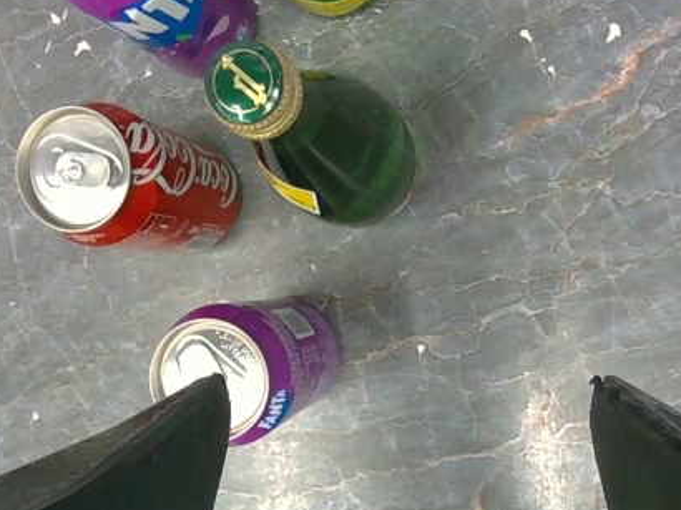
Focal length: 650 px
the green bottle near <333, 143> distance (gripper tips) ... 12.7 centimetres
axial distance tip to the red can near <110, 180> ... 14.1 centimetres
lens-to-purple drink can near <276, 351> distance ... 28.0 centimetres
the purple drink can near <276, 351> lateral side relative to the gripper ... Left
